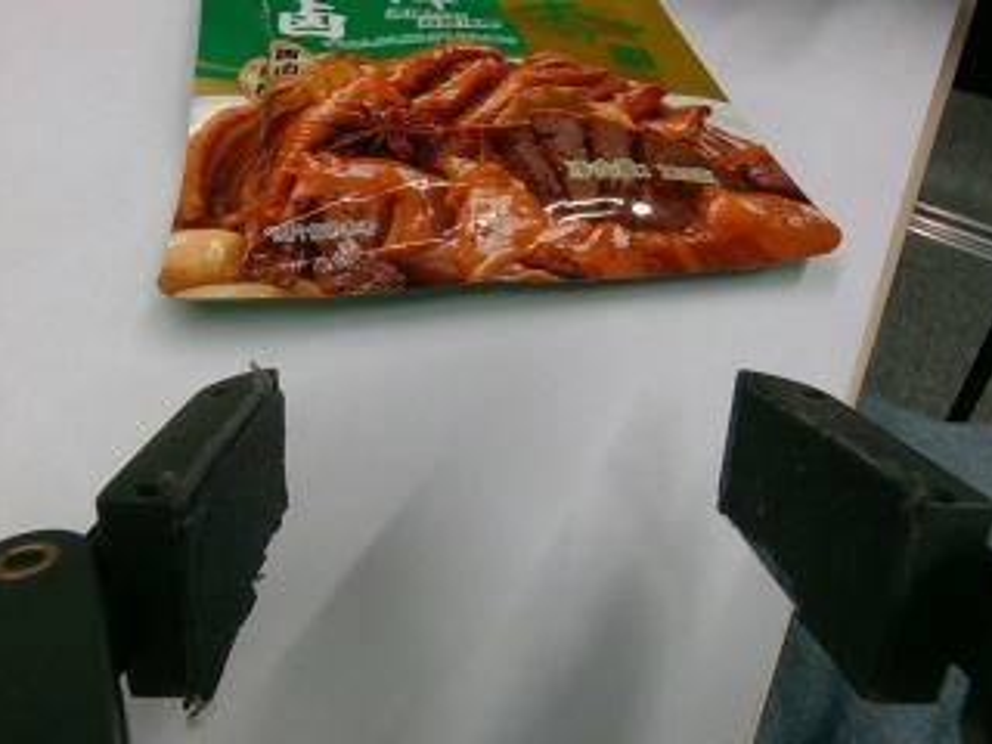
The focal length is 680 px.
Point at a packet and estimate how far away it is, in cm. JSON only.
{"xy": [444, 144], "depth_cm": 17.8}
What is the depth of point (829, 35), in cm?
24.5
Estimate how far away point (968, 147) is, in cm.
111.4
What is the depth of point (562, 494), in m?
0.136
